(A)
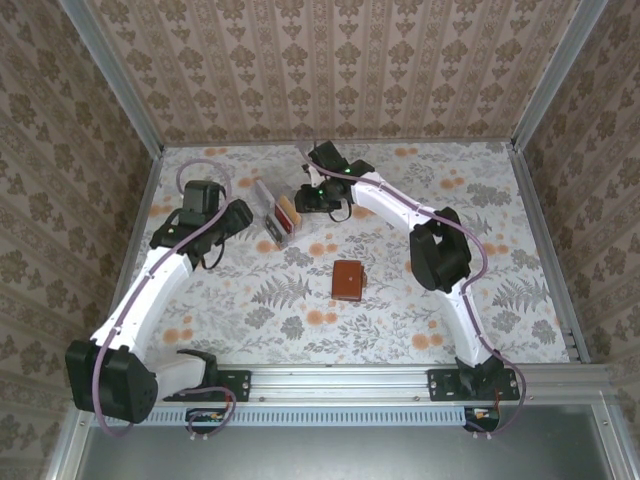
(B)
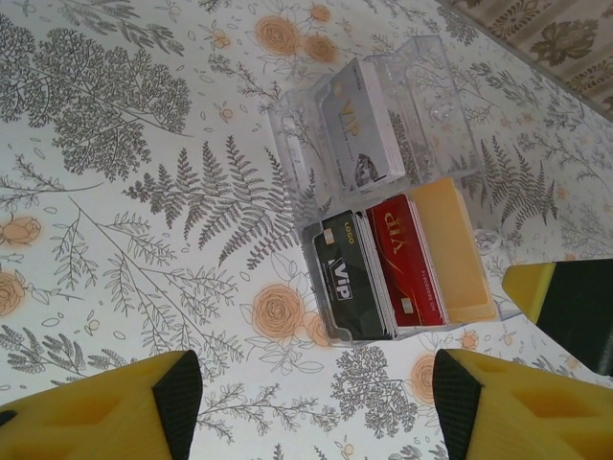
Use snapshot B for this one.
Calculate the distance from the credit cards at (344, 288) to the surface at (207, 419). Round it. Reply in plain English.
My estimate is 5 inches.
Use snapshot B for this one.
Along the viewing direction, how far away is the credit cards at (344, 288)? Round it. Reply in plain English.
It's roughly 11 inches from the lens.
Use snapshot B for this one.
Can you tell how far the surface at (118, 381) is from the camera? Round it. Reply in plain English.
3 inches, roughly.
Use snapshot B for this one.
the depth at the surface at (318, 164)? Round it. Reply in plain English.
I'd say 13 inches.
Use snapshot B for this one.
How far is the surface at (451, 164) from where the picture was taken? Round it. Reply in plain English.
Approximately 15 inches.
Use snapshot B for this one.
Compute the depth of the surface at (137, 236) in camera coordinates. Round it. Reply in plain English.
I'd estimate 10 inches.
